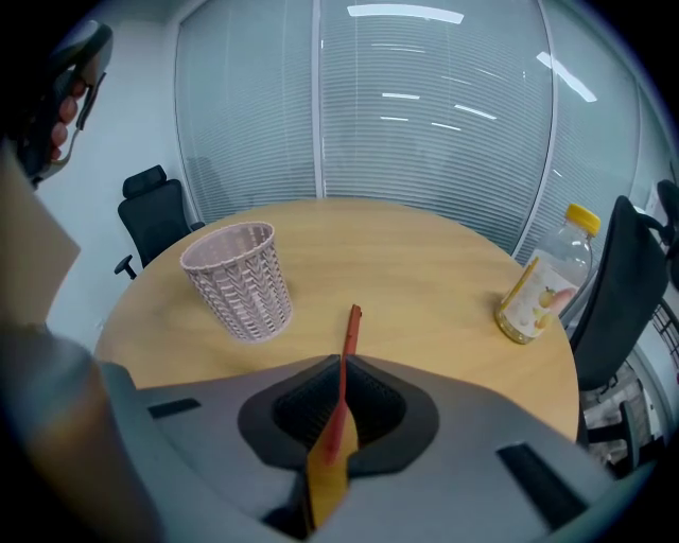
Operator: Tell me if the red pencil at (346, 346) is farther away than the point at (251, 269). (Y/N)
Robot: Y.
